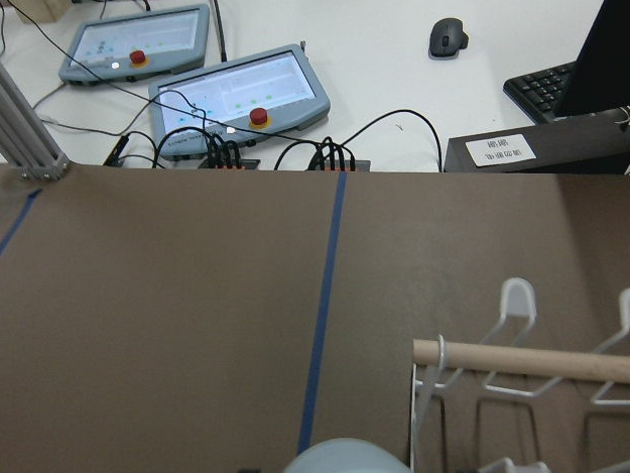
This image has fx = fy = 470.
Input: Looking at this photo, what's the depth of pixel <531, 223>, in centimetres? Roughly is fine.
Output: 50 centimetres, roughly.
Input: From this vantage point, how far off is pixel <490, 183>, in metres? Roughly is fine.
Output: Roughly 0.54 metres.
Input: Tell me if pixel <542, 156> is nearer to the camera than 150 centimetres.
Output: yes
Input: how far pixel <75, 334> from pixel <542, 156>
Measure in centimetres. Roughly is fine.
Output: roughly 60 centimetres
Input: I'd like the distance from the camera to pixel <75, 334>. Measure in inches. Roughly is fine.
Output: Roughly 19 inches.
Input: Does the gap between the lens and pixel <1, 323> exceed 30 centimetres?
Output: yes
